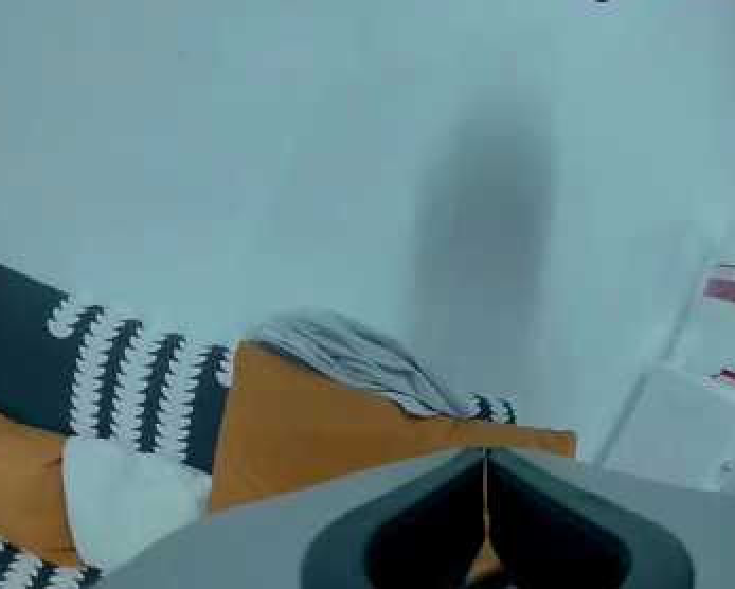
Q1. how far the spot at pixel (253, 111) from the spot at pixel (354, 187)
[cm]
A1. 17.3 centimetres

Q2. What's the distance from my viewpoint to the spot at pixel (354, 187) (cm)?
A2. 44.9 centimetres

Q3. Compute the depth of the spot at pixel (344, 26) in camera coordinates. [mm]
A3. 385 millimetres

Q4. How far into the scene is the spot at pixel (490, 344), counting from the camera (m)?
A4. 0.542 metres

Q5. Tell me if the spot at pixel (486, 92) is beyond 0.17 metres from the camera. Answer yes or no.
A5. yes

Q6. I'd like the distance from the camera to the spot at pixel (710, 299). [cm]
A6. 48.9 centimetres

